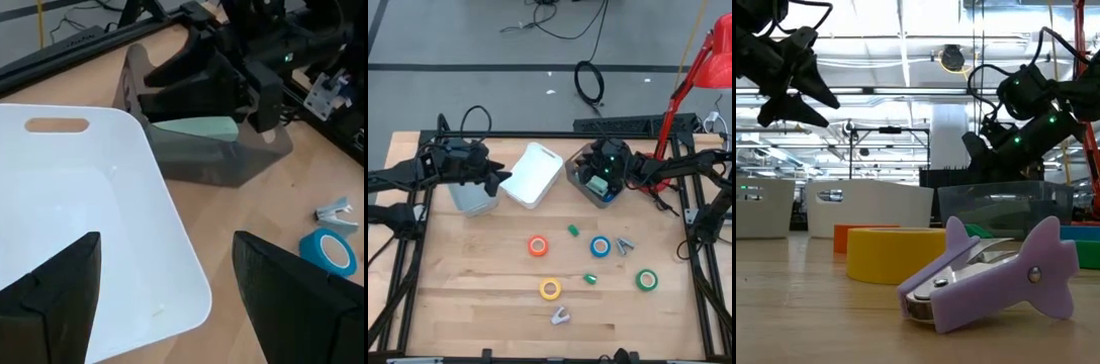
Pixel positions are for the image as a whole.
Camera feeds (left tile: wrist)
Q1. Would you say pixel (357, 332) or the bare white bin @ (82, 223) is farther from the camera?
A1. The bare white bin @ (82, 223).

Q2. I'd like the distance from the camera to pixel (303, 280).
A2. 7.4 cm.

Q3. Is pixel (47, 171) set back farther from the camera than pixel (275, 348)? Yes or no?
A3. Yes.

Q4. Find the real distance, not the image one, between pixel (47, 171) and the bare white bin @ (82, 223).
A4. 6.5 cm.

Q5. Depth estimate for pixel (254, 86), please.
A5. 28.8 cm.

Q6. What distance separates pixel (112, 223) from the camera?
A6. 32.3 cm.

Q7. Pixel (36, 155) — depth?
A7. 29.7 cm.

Q8. Taking depth into account, what's the distance between pixel (112, 223) and pixel (36, 155)?
A8. 10.0 cm.

